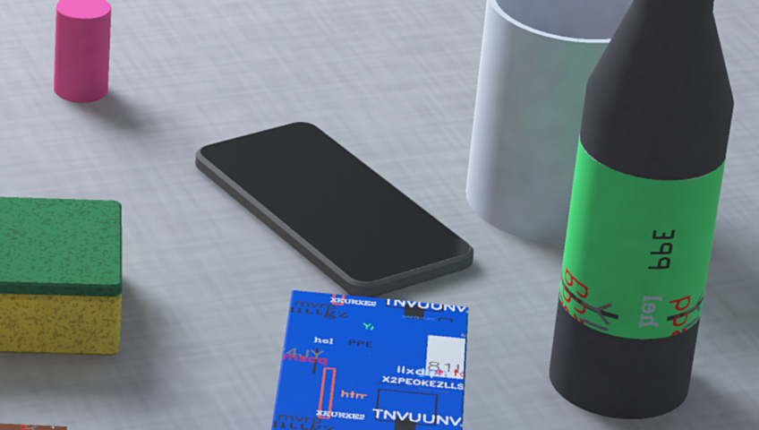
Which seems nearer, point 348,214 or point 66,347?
point 66,347

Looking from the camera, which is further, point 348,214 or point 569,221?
point 348,214

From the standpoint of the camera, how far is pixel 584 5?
55.34 inches

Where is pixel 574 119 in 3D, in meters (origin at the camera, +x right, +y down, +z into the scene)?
(0.087, -0.043, 1.348)

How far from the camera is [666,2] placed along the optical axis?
3.870ft

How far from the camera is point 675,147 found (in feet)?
3.921

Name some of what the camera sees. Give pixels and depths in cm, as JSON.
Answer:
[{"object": "phone", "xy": [334, 209], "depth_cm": 137.5}]

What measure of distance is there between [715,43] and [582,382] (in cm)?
15.9

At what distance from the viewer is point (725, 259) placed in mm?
1381

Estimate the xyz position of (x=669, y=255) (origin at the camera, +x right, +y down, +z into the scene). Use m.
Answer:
(0.117, 0.017, 1.221)

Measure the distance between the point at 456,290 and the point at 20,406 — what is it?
0.214 metres

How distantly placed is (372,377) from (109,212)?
19.9 cm

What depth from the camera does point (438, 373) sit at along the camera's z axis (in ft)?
3.796

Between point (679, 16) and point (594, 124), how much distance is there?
58mm

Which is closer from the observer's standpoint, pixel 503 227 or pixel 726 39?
pixel 503 227

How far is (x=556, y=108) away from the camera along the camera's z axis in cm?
134.6

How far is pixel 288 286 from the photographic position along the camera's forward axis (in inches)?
52.34

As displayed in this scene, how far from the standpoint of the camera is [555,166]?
136.0cm
